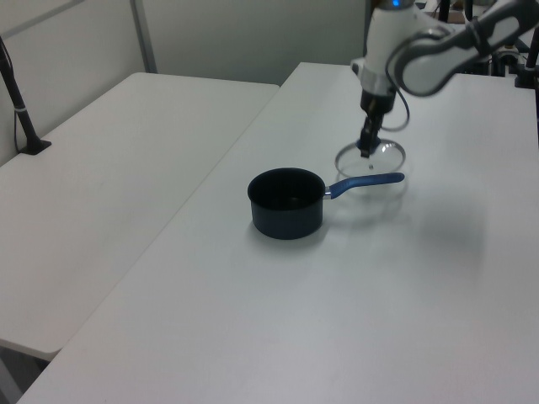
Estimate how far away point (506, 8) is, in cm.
84.6
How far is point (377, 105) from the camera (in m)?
1.11
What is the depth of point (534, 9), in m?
0.84
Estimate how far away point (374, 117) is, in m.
1.14
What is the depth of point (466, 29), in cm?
88.3
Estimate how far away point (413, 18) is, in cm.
98.7
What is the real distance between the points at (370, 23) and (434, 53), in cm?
16.7
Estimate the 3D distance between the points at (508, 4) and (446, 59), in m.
0.12
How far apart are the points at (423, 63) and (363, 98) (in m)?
0.22
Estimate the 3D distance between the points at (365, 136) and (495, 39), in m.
0.35
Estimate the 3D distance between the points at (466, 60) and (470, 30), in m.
0.05
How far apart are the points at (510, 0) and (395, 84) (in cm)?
28.1
